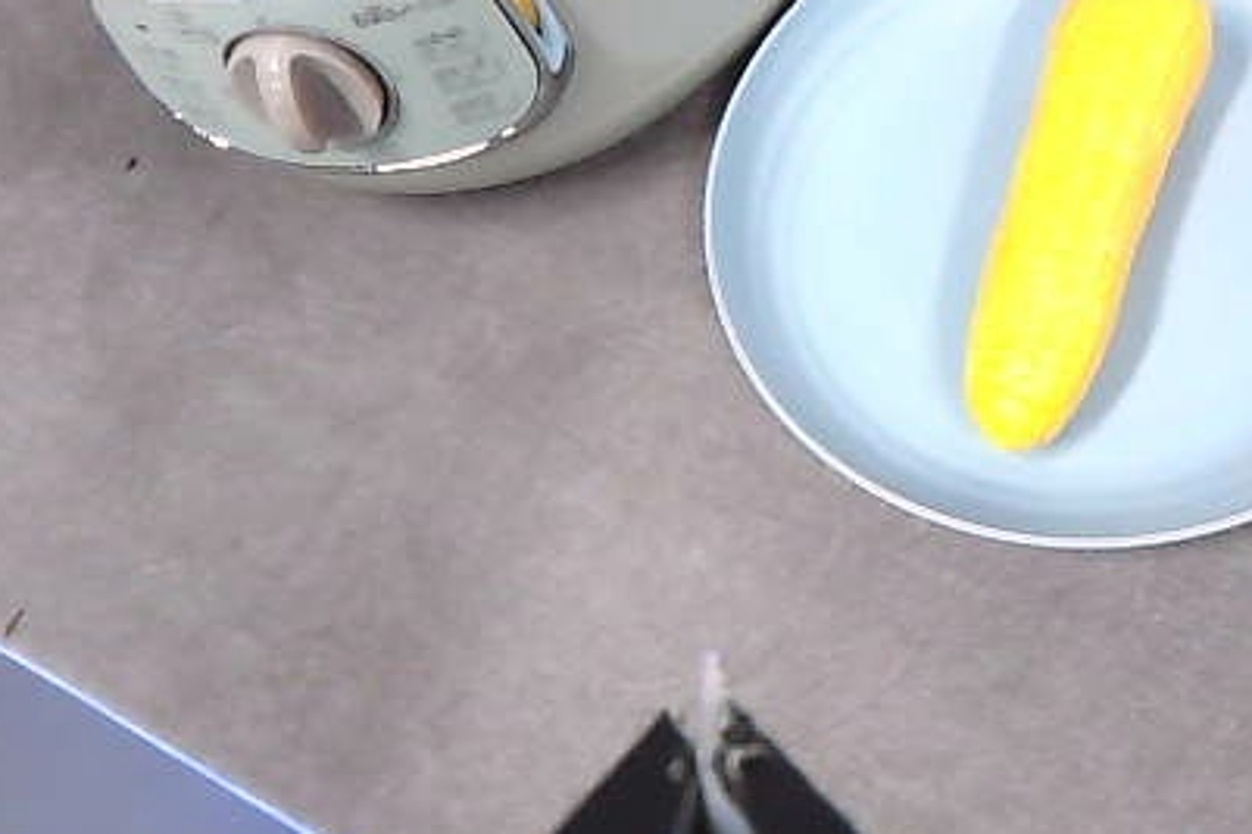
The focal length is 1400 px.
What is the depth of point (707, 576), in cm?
38.0
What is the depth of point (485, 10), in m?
0.326
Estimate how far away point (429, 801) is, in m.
0.375
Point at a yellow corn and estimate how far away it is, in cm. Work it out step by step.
Location: (1134, 35)
Endpoints: (1008, 184), (1141, 229)
Size in the image = sqrt((1141 - 1008)^2 + (229 - 184)^2) = 140 px
Physical size ≈ 3.5 cm
Depth = focal length * physical size / size in the image = 1400 * 3.5 / 140 = 35.0 cm
